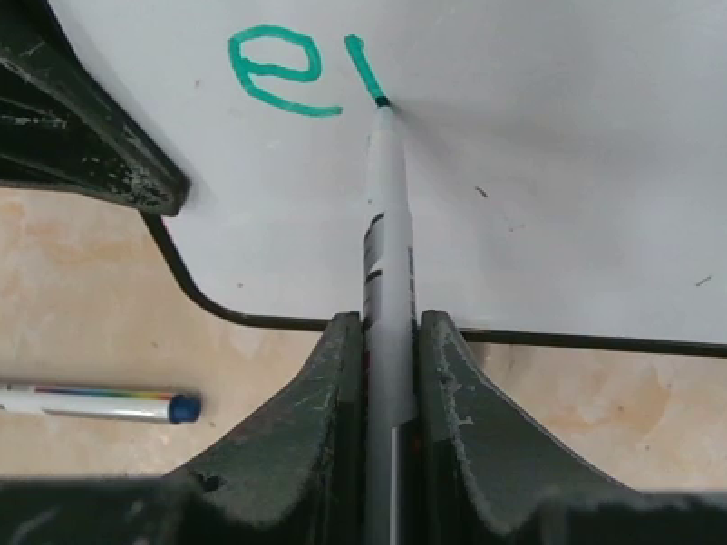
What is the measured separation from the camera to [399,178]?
164mm

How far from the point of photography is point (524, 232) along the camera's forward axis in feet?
0.661

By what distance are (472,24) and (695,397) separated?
0.465 feet

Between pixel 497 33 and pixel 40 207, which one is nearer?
pixel 497 33

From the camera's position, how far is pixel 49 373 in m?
0.307

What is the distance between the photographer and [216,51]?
18.0cm

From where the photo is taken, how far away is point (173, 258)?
0.243 metres

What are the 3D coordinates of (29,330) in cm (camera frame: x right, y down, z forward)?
(-12.7, 2.2, 31.1)

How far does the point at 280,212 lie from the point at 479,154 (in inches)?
2.39

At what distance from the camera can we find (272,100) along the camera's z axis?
187 mm

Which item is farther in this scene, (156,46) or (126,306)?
(126,306)

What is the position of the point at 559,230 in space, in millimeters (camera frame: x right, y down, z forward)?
(50, -11, 198)

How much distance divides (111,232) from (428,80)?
0.171 metres

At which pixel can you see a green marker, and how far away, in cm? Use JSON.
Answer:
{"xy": [385, 187], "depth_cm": 16.1}

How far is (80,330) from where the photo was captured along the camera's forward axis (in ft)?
0.997

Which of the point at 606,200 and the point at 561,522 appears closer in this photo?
the point at 561,522

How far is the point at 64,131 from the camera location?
20.0 cm

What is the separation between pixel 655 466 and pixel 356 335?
0.155m
